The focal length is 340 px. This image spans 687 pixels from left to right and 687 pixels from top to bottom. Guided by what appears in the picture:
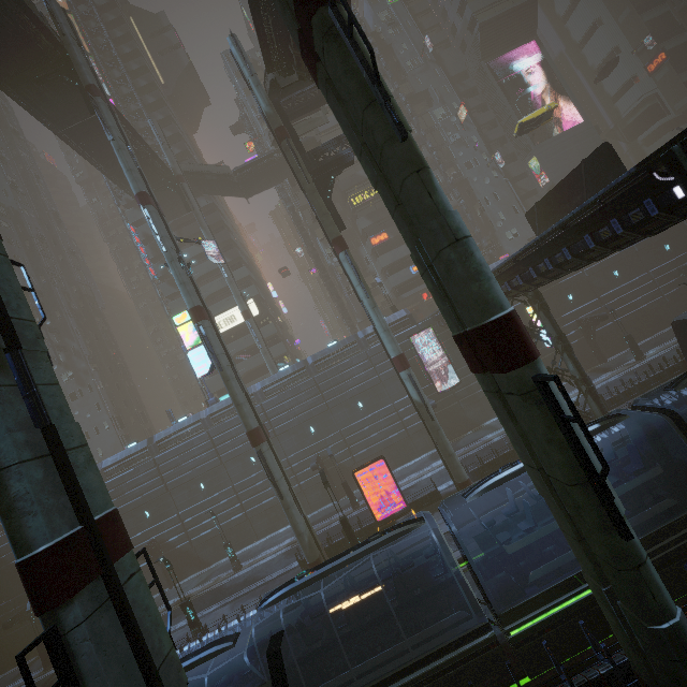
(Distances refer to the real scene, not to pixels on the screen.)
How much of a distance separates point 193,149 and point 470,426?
195 ft

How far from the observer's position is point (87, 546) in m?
7.52

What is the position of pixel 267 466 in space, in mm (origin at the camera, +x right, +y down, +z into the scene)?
(-4785, 7771, 21719)

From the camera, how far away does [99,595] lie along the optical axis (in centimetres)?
729

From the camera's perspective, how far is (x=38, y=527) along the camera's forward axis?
685 centimetres

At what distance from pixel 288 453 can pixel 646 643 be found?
30.5m

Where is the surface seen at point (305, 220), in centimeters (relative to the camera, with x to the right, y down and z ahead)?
(-550, -1773, 4956)

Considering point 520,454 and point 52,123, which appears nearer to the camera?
point 520,454

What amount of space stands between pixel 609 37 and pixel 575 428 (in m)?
86.3

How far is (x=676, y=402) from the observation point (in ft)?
67.3

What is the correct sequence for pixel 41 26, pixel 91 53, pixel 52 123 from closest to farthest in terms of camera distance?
pixel 41 26, pixel 52 123, pixel 91 53

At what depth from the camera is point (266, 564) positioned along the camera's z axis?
27.6m

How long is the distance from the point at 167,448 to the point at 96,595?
103 ft

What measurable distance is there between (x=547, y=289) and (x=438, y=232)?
3444cm

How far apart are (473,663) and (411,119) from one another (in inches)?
2247

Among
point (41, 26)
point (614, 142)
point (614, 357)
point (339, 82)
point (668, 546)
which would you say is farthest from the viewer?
point (614, 142)

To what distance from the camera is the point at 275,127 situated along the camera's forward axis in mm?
24188

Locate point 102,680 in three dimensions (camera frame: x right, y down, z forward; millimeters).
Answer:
(-4634, 6471, 6605)

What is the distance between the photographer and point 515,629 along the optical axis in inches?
407

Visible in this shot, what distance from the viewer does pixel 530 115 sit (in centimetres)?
3312

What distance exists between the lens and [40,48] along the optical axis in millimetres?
24578

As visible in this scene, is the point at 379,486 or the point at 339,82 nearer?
the point at 339,82

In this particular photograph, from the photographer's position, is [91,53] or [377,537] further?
[91,53]
